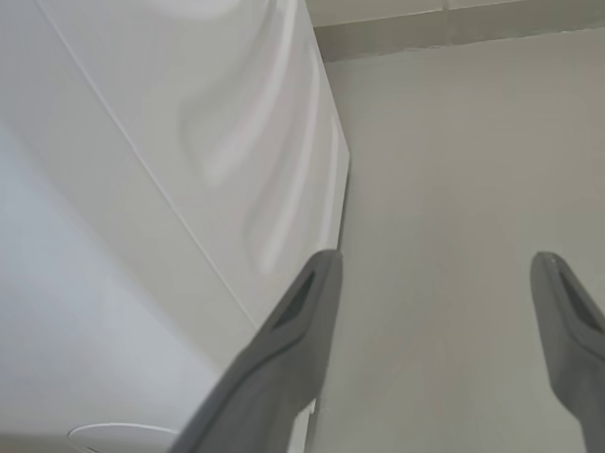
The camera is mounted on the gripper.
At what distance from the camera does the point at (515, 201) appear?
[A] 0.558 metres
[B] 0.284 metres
A
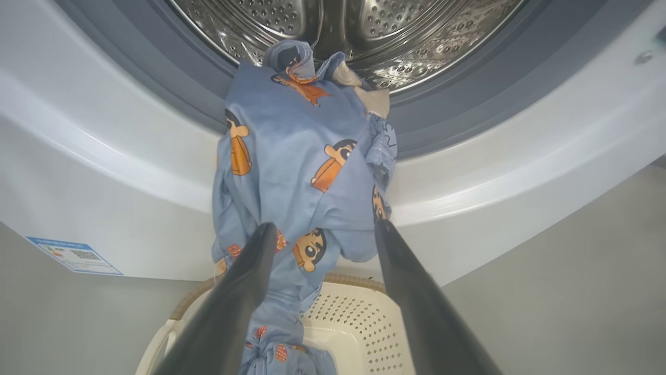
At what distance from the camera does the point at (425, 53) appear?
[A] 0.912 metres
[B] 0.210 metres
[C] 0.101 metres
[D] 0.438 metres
D
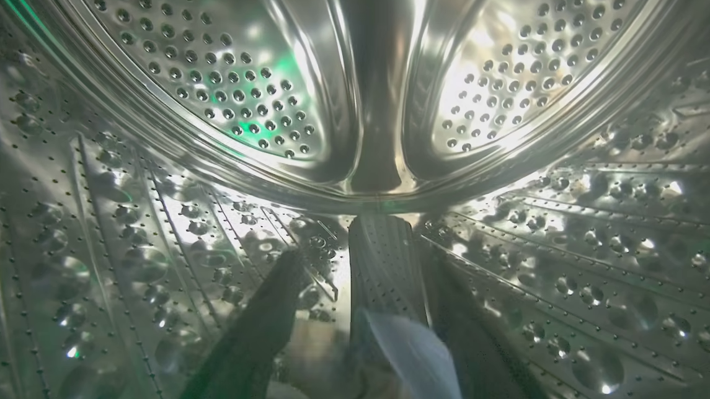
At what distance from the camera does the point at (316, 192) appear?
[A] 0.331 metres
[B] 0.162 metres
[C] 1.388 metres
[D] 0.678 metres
A
